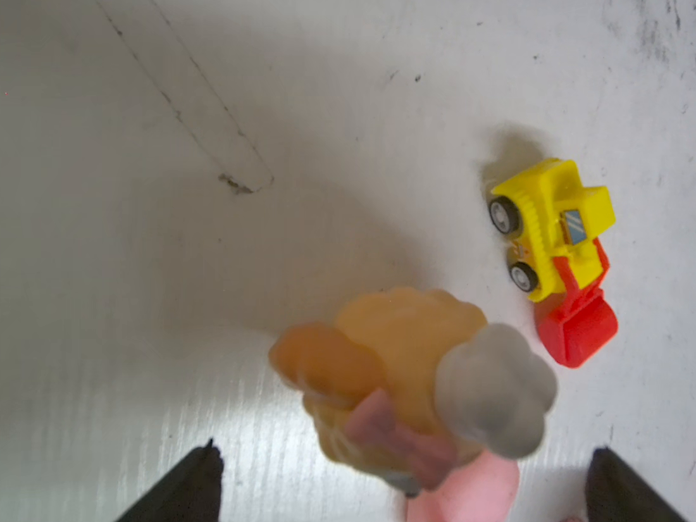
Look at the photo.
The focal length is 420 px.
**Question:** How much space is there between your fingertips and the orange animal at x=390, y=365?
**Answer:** 2.6 centimetres

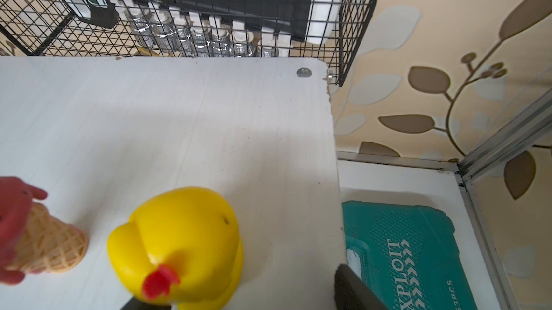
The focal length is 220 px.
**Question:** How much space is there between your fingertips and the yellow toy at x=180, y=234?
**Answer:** 4.5 centimetres

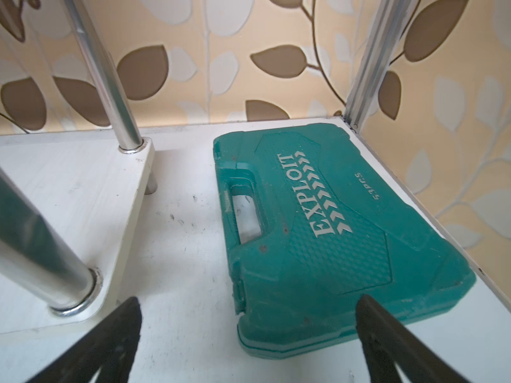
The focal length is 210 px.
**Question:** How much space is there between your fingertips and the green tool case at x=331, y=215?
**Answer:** 13.4 centimetres

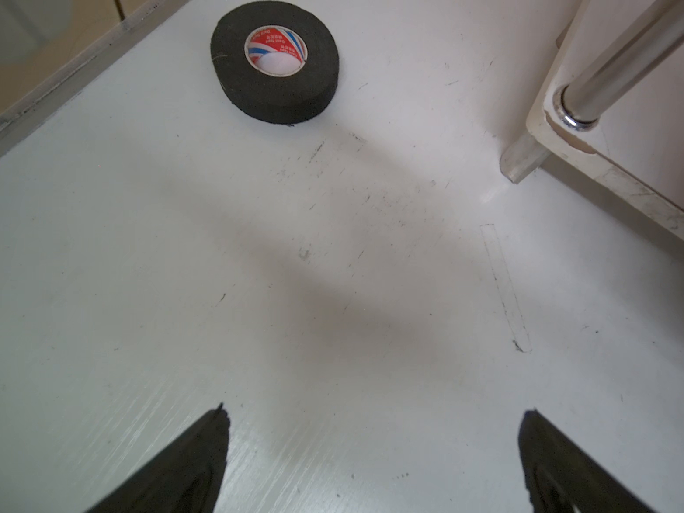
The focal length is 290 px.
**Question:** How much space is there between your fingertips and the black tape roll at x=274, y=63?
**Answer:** 24.9 centimetres

